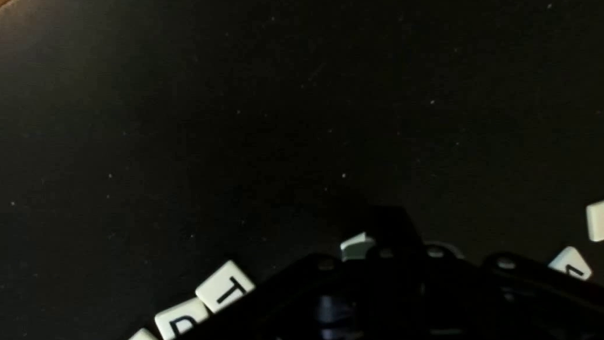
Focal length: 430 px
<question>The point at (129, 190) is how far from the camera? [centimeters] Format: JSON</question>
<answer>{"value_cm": 16}</answer>
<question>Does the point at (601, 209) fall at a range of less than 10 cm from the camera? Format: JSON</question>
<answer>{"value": false}</answer>
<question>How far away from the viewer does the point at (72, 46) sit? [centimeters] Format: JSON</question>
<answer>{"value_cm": 16}</answer>
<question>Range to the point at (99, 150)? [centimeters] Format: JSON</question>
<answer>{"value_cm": 16}</answer>
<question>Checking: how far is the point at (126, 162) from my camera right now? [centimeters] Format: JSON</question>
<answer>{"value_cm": 16}</answer>
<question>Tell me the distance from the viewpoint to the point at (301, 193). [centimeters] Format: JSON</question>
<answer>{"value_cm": 18}</answer>
